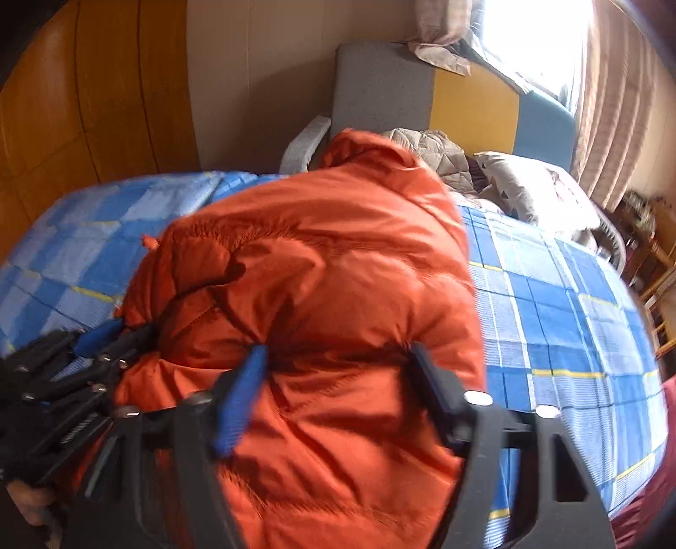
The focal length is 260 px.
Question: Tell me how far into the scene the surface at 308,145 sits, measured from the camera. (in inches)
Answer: 23.1 inches, roughly.

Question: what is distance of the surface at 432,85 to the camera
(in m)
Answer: Roughly 0.737 meters.

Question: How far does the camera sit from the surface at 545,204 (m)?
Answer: I'd say 0.593 meters.

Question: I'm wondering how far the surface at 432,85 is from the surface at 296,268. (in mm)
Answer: I'd say 1030 millimeters.

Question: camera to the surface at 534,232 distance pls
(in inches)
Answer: Looks like 15.9 inches.

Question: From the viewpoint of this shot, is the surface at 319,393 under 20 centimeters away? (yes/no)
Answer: yes

